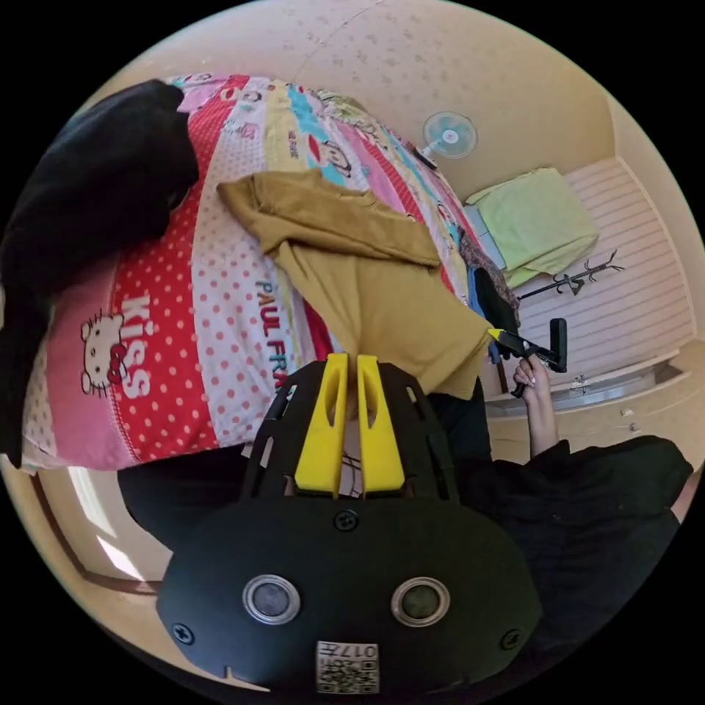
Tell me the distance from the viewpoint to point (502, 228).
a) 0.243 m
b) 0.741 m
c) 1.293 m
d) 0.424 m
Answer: c
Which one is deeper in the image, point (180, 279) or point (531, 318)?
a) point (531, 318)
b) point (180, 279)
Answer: a
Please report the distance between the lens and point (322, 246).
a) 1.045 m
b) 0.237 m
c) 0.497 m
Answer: b
